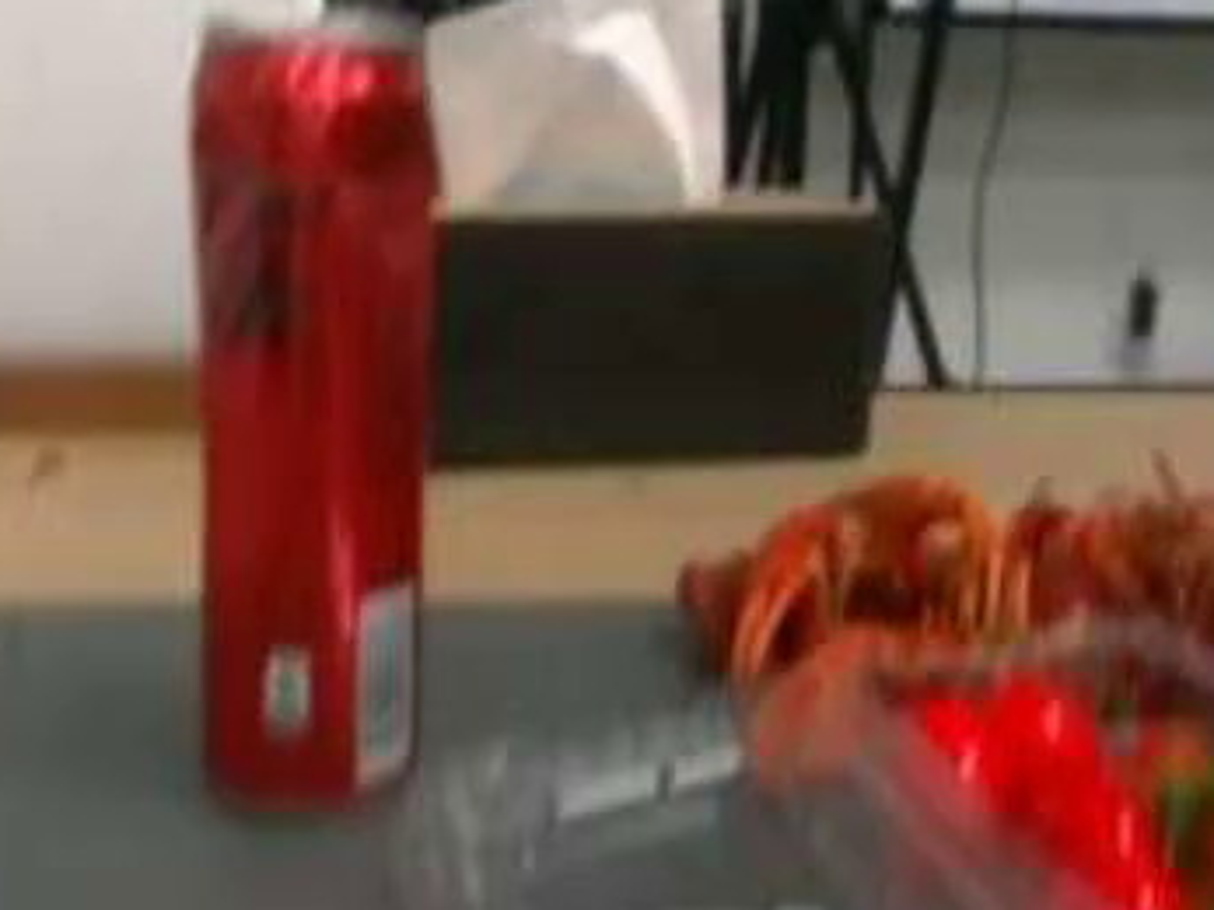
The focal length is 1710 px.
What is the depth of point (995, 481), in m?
0.684
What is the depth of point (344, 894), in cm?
38.5
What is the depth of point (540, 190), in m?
0.674
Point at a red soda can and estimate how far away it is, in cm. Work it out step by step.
Pixel: (313, 127)
Opposite edges: (204, 407), (428, 407)
Apparent span = 428 - 204 = 224 px
Physical span ≈ 5.3 cm
Depth = focal length × physical span / apparent span = 1710 × 5.3 / 224 = 40.5 cm
